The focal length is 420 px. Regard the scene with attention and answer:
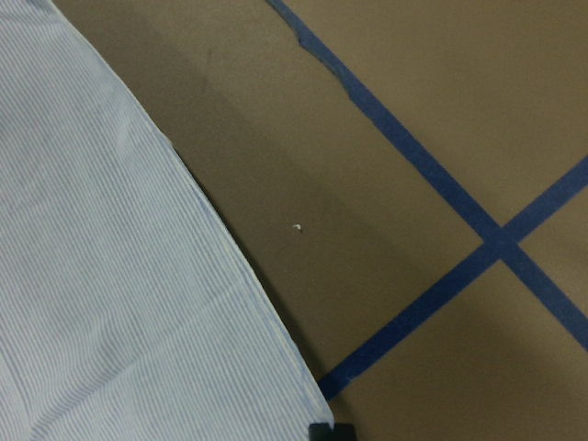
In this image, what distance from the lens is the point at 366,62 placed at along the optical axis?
220mm

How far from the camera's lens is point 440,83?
8.35 inches

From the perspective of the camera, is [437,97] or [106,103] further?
[106,103]

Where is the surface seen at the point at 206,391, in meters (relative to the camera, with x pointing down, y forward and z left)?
(0.085, 0.208, 0.044)

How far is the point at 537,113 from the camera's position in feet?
0.663

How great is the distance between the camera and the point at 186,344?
0.214m

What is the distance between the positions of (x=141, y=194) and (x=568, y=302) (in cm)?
21.7

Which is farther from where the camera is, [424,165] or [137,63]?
[137,63]

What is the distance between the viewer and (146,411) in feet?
0.701

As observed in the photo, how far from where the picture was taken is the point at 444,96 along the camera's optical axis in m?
0.211

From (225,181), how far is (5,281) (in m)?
0.140

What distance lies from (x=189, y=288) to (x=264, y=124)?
95 mm

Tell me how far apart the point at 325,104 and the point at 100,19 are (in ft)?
0.484

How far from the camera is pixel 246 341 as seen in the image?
0.207 m

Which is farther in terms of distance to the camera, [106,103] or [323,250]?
[106,103]

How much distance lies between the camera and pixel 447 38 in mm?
214

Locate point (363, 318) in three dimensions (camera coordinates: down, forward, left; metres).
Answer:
(0.048, 0.206, -0.033)

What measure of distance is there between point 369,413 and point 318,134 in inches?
5.48

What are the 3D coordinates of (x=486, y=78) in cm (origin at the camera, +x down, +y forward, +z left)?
(-6.9, 20.8, -9.4)

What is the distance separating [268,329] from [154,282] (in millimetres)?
66

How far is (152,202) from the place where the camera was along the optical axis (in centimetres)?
23.0
